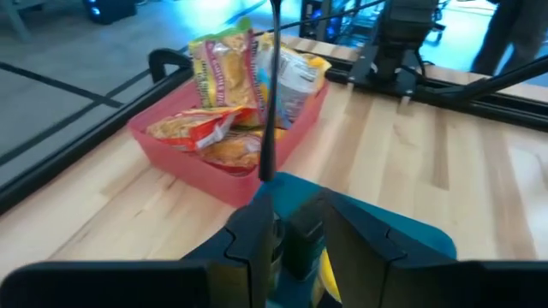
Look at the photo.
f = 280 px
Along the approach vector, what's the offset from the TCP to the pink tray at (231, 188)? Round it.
Approximately 7 in.
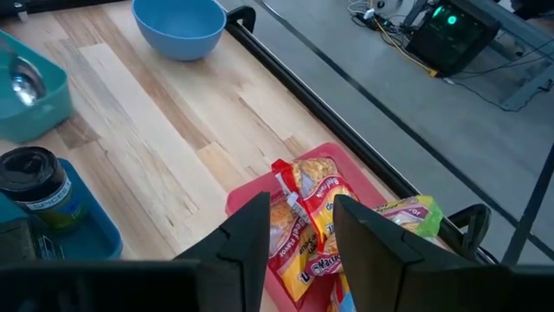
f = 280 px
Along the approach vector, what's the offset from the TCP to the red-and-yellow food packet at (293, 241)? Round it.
Approximately 7 in.
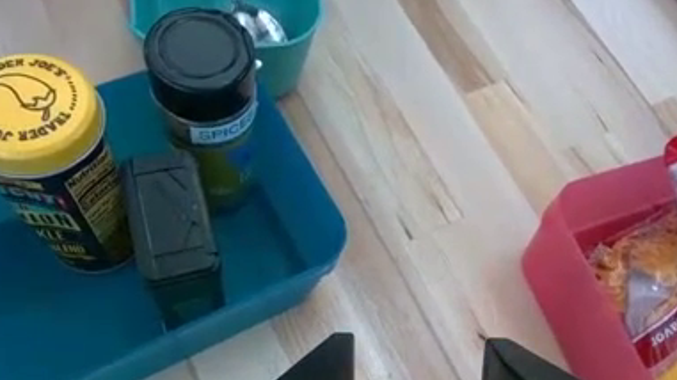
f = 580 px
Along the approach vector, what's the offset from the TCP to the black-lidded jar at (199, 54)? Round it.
Approximately 6 in.
